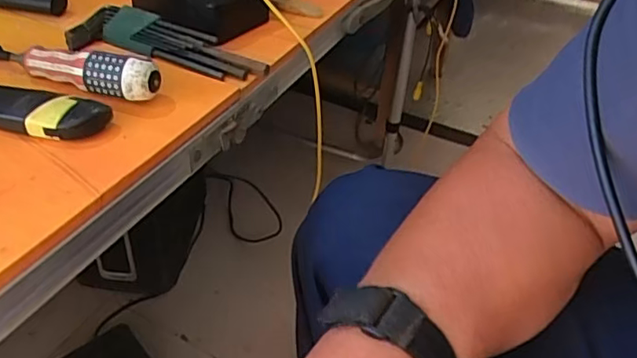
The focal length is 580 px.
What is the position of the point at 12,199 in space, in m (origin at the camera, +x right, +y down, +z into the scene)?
(-0.179, 0.012, 0.328)

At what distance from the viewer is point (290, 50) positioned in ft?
1.630

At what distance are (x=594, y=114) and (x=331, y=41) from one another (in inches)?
14.29

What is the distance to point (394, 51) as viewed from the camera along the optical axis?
0.997 m

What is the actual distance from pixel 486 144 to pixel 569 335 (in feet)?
0.396

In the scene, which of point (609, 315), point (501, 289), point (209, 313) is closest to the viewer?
point (501, 289)

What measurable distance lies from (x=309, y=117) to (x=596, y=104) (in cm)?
116.6

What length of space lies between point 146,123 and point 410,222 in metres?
0.197

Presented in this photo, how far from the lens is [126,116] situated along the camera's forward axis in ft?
1.322

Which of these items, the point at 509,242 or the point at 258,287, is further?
the point at 258,287

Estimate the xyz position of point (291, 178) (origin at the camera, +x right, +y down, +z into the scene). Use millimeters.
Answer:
(-53, -1, 1132)

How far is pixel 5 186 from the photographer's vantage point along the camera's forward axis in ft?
1.107

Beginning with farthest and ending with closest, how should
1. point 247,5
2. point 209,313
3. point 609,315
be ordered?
point 209,313 > point 247,5 > point 609,315

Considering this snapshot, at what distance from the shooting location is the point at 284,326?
0.986 meters

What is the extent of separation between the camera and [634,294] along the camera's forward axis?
0.349m

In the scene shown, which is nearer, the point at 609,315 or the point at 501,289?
the point at 501,289

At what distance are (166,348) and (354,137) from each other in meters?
0.611

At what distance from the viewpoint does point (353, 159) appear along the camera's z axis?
1.158m

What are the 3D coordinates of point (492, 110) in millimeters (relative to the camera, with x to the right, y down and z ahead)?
(411, -164, 1394)

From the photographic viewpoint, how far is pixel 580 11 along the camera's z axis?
5.443ft

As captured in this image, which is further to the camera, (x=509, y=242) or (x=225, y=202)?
(x=225, y=202)

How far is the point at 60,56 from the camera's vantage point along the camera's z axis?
41.5 centimetres

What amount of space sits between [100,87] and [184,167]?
8.2 cm
